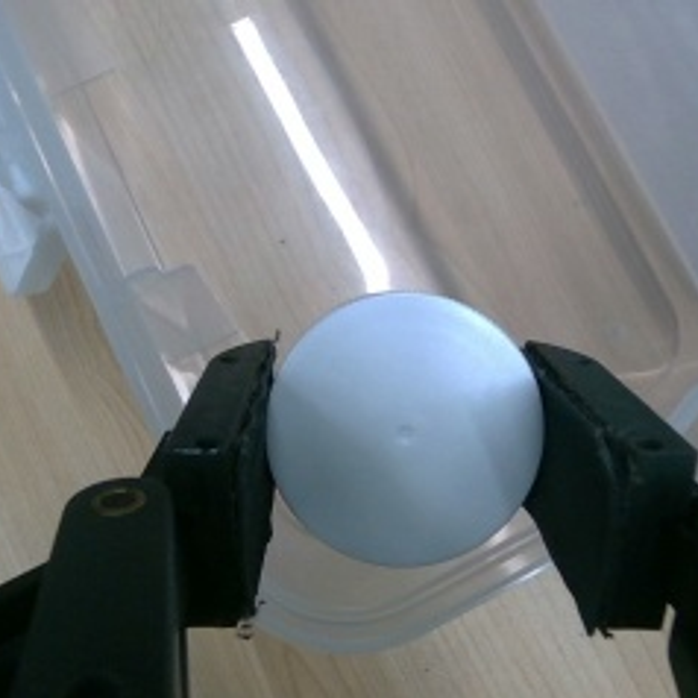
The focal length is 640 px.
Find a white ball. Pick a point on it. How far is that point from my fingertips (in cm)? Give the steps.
Where the fingertips would meet: pixel (392, 388), depth ≈ 11.2 cm
White ball: pixel (406, 403), depth ≈ 8.8 cm
Forward = object depth - fingertip depth = 8.8 - 11.2 = -2.4 cm
Right of the fingertips ≈ 0.0 cm
Down from the fingertips ≈ 0.1 cm
Total distance = √(forward² + right² + down²) = √((-2.4)² + 0.0² + 0.1²) = 2.4 cm
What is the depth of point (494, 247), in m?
0.258
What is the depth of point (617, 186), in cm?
26.4
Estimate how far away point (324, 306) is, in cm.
25.2
